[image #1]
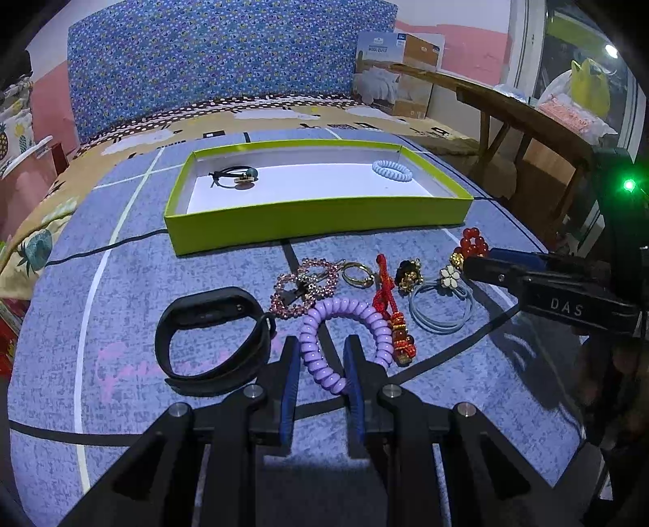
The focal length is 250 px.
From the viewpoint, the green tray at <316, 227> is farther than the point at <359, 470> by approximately 10.0 centimeters.
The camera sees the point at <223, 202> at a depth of 21.3 centimeters.
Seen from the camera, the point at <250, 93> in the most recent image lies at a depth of 107.0 centimeters.
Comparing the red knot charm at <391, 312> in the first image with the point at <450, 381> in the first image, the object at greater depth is the red knot charm at <391, 312> in the first image.
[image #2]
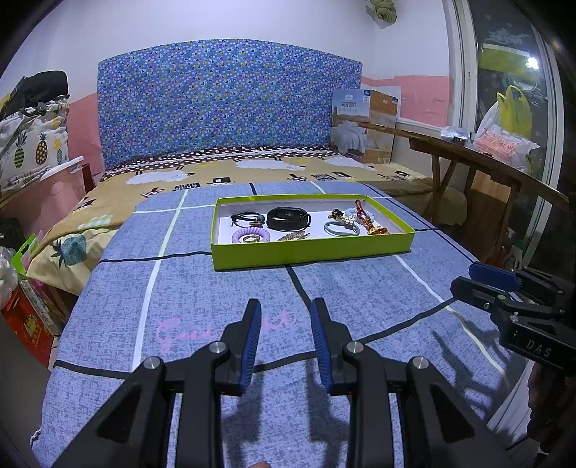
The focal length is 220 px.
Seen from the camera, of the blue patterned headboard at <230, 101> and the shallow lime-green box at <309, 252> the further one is the blue patterned headboard.
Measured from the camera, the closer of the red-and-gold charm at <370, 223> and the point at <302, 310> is the point at <302, 310>.
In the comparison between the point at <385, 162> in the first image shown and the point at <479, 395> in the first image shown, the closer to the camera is the point at <479, 395> in the first image shown.
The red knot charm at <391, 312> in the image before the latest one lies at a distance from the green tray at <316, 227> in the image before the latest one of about 8.4 centimeters.
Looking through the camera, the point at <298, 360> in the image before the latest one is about 10.5 centimeters away.
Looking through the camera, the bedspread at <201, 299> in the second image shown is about 20.3 centimeters away.
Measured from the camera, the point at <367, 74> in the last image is 135.9 centimeters away.
